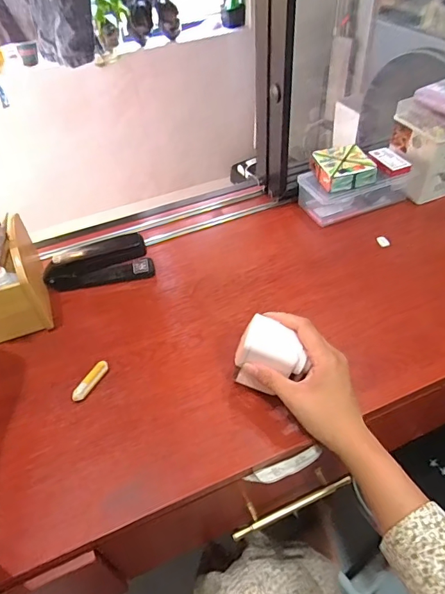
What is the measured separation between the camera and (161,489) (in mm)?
444

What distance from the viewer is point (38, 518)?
1.386ft

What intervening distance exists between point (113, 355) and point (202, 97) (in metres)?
1.771

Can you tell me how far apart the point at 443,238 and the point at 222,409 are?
0.463 metres

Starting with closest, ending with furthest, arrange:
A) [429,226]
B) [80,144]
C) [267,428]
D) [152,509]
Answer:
[152,509] → [267,428] → [429,226] → [80,144]

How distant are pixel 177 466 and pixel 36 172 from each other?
5.891 feet

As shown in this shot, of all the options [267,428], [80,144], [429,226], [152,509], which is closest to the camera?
[152,509]

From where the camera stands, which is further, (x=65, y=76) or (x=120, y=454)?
(x=65, y=76)

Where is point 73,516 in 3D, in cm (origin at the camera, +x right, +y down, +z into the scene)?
(-14.9, 21.9, 42.5)

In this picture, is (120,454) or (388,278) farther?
(388,278)

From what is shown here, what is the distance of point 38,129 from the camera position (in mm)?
1816

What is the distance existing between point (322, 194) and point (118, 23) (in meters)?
1.448

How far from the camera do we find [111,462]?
464 mm

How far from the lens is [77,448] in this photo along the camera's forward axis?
475 millimetres

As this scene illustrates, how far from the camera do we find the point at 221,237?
28.12 inches

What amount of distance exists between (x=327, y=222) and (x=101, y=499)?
1.711ft

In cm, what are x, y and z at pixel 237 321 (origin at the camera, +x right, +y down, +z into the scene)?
(2.1, 3.4, 58.4)

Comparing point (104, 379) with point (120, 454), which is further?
point (104, 379)

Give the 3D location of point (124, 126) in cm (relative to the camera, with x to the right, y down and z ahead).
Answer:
(-44.8, -78.0, 195.7)

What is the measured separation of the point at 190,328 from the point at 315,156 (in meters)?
0.360

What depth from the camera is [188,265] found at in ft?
2.203

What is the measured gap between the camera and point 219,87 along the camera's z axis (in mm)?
2050

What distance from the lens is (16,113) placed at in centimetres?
174.5
